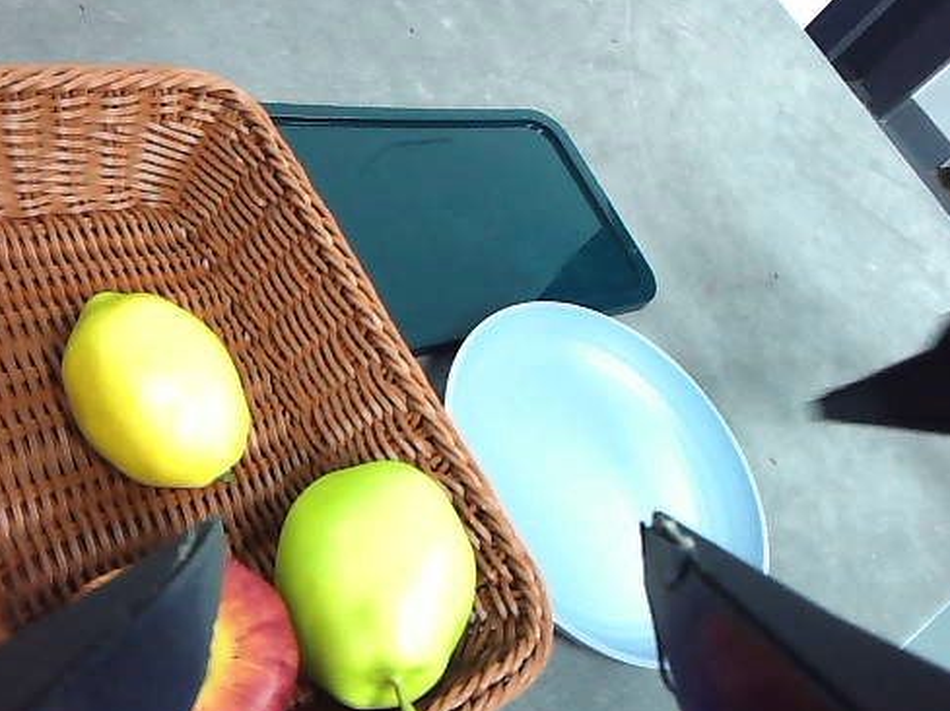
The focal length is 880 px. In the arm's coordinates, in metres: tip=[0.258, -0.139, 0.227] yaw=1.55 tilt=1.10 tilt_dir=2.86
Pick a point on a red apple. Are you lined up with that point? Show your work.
Red apple: at (241, 684)
Spot straight below the gripper: below the picture
Error right in the picture ≈ 0.012 m
Error up in the picture ≈ 0.028 m
Picture right, in the arm's axes = (cos(yaw), sin(yaw)) = (cos(1.55), sin(1.55)) = (0.021, 1.000)
Picture up, in the arm's axes = (-sin(yaw), cos(yaw)) = (-1.000, 0.021)
Move = error right · picture right + error up · picture up = 0.012 · (0.021, 1.000) + 0.028 · (-1.000, 0.021) = (-0.028, 0.013) m
New position = tip + move = (0.258, -0.139) + (-0.028, 0.013) = (0.230, -0.126) m
Length of the move = √((-0.028)² + 0.013²) = 0.031 m
Lined up (within 0.02 m)? 0.031 ≥ 0.02, so no
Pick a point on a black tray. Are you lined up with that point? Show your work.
Black tray: at (461, 208)
Spot straight below the gripper: below the picture
Error right in the picture ≈ 0.119 m
Error up in the picture ≈ 0.342 m
Picture right, in the arm's axes = (cos(yaw), sin(yaw)) = (cos(1.55), sin(1.55)) = (0.021, 1.000)
Picture up, in the arm's axes = (-sin(yaw), cos(yaw)) = (-1.000, 0.021)
Move = error right · picture right + error up · picture up = 0.119 · (0.021, 1.000) + 0.342 · (-1.000, 0.021) = (-0.340, 0.126) m
New position = tip + move = (0.258, -0.139) + (-0.340, 0.126) = (-0.082, -0.013) m
Length of the move = √((-0.340)² + 0.126²) = 0.363 m
Lined up (within 0.02 m)? 0.363 ≥ 0.02, so no
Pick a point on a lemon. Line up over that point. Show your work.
Lemon: at (156, 389)
Spot straight below the gripper: below the picture
Error right in the picture ≈ -0.032 m
Error up in the picture ≈ 0.120 m
Picture right, in the arm's axes = (cos(yaw), sin(yaw)) = (cos(1.55), sin(1.55)) = (0.021, 1.000)
Picture up, in the arm's axes = (-sin(yaw), cos(yaw)) = (-1.000, 0.021)
Move = error right · picture right + error up · picture up = -0.032 · (0.021, 1.000) + 0.120 · (-1.000, 0.021) = (-0.121, -0.029) m
New position = tip + move = (0.258, -0.139) + (-0.121, -0.029) = (0.137, -0.168) m
Length of the move = √((-0.121)² + (-0.029)²) = 0.124 m
Lined up to begin with (within 0.02 m)? 0.124 ≥ 0.02, so no
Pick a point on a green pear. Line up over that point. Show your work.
Green pear: at (373, 575)
Spot straight below the gripper: below the picture
Error right in the picture ≈ 0.046 m
Error up in the picture ≈ 0.063 m
Picture right, in the arm's axes = (cos(yaw), sin(yaw)) = (cos(1.55), sin(1.55)) = (0.021, 1.000)
Picture up, in the arm's axes = (-sin(yaw), cos(yaw)) = (-1.000, 0.021)
Move = error right · picture right + error up · picture up = 0.046 · (0.021, 1.000) + 0.063 · (-1.000, 0.021) = (-0.062, 0.047) m
New position = tip + move = (0.258, -0.139) + (-0.062, 0.047) = (0.196, -0.092) m
Length of the move = √((-0.062)² + 0.047²) = 0.078 m
Lined up to begin with (within 0.02 m)? 0.078 ≥ 0.02, so no
